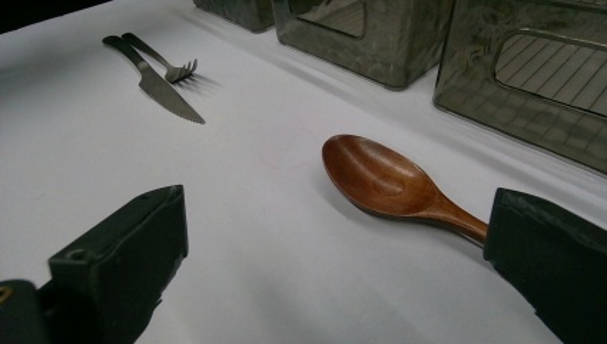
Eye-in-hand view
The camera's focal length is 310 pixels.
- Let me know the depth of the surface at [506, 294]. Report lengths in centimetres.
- 12.6 cm.
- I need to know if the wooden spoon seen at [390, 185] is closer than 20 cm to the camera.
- yes
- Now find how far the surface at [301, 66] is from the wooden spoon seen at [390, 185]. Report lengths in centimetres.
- Estimated: 15.7 cm.
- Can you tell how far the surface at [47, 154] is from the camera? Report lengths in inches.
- I'd say 9.1 in.
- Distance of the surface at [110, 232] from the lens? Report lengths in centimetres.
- Around 6.3 cm.
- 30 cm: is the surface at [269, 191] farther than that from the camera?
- no
